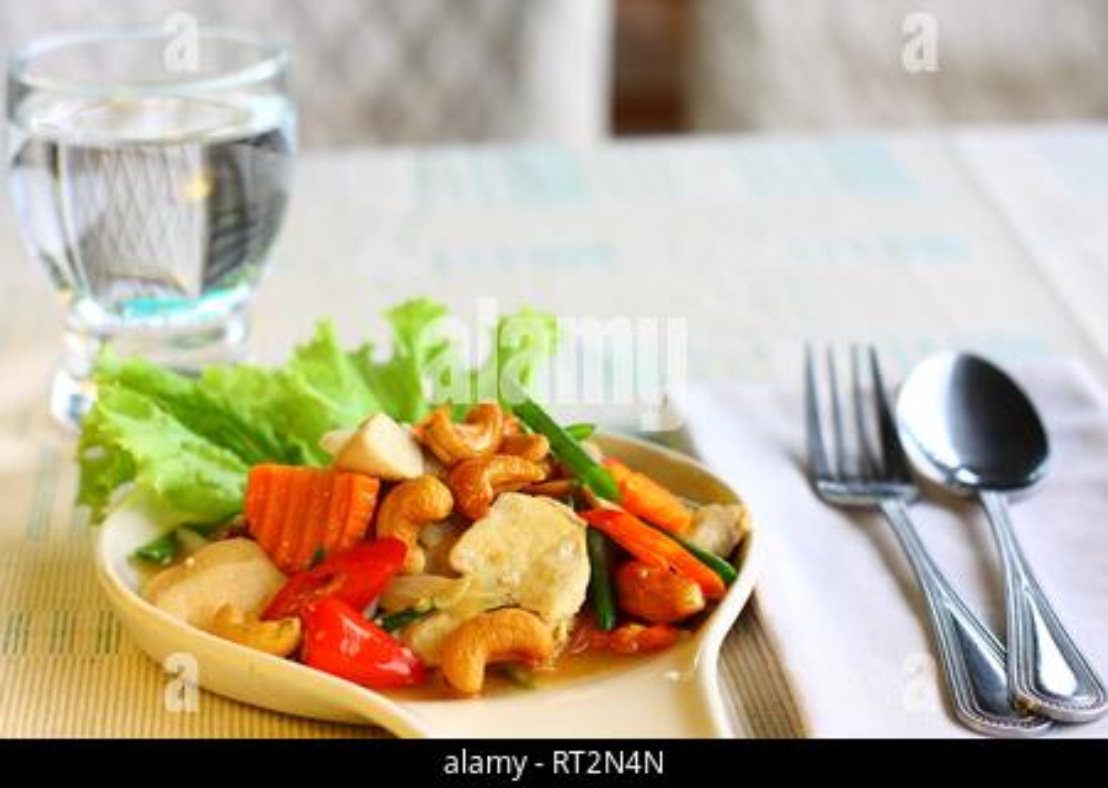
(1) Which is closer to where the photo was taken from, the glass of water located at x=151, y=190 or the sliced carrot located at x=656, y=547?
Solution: The sliced carrot is closest.
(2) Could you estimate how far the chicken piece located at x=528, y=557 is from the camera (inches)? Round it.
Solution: Roughly 27 inches.
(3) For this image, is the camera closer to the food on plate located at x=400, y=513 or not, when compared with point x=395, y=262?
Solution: yes
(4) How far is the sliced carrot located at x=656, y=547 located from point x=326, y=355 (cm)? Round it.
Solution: I get 15 centimetres.
